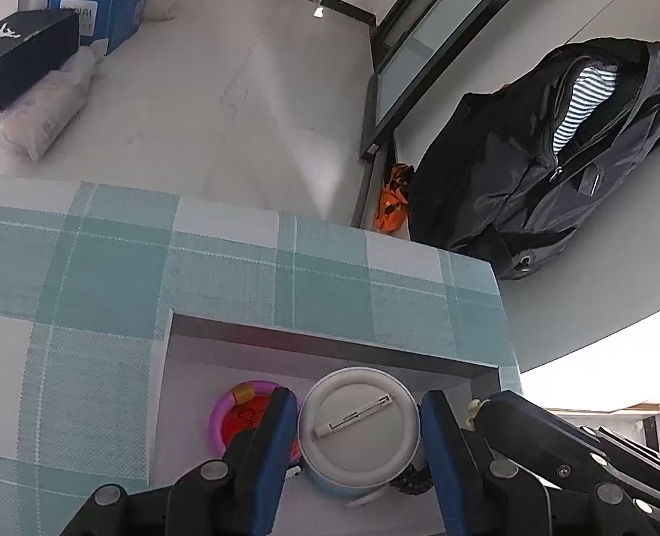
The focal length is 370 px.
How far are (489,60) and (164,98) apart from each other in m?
0.83

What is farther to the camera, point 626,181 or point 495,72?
point 495,72

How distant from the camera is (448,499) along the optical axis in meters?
0.07

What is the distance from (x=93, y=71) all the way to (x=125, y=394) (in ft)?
3.21

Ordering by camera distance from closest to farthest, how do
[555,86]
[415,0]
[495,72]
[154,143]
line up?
1. [555,86]
2. [495,72]
3. [154,143]
4. [415,0]

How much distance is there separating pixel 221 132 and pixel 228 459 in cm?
95.3

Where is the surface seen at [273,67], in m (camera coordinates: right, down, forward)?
(-0.211, -0.730, 1.180)

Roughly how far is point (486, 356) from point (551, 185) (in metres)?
0.23

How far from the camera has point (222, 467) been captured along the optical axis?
75mm

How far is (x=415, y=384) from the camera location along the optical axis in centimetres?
21.2

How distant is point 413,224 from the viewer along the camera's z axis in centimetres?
57.2

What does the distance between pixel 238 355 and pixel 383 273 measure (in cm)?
14.1

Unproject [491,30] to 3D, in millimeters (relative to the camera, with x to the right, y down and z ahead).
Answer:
(370, -591, 693)

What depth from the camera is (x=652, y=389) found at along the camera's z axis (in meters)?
0.66

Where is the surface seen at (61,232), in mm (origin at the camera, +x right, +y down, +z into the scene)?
(-165, -27, 182)

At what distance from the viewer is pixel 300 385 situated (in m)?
0.20

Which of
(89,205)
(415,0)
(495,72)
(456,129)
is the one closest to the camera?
(89,205)

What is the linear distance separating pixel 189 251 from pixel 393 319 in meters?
0.15

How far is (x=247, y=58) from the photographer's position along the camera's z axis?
1146 millimetres

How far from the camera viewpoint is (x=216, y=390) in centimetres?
17.9

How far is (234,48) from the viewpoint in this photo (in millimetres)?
1151

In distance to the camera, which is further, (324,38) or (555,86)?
(324,38)

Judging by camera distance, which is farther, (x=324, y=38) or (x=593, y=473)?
(x=324, y=38)
